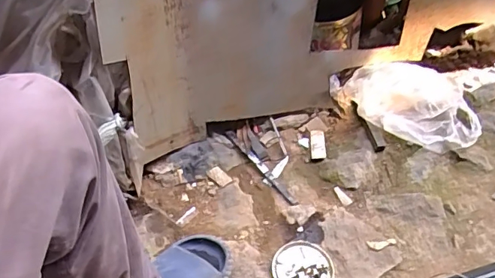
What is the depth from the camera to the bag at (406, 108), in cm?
102.1
